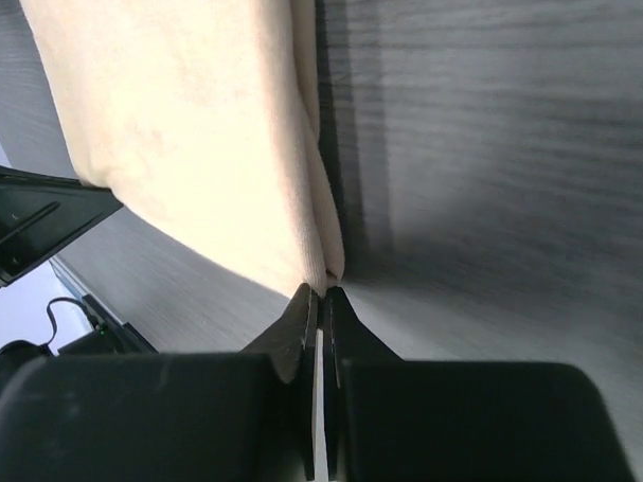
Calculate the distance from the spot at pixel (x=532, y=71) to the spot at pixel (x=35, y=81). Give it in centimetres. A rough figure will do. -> approx 39 cm
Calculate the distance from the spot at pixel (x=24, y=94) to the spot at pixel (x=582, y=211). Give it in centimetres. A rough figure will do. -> approx 46 cm
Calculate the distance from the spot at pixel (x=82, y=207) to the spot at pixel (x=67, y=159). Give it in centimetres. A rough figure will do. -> approx 13 cm
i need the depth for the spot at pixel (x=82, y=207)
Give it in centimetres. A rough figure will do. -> The depth is 27 cm.
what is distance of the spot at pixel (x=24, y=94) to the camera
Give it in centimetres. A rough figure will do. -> Approximately 38 cm.
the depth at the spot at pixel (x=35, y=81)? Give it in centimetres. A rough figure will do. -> 34 cm, roughly.
